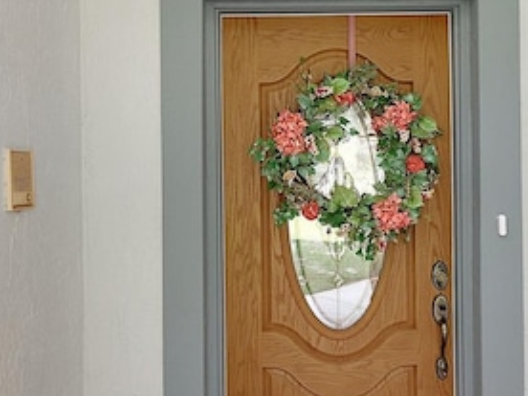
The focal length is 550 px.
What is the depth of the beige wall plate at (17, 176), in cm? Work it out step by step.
Edges: (18, 149), (20, 210)
Real size ≈ 16.1 cm
Apparent size = sqrt((20 - 18)^2 + (210 - 149)^2) = 61 px
Distance from the camera = focal length * real size / apparent size = 550 * 16.1 / 61 = 145.2 cm
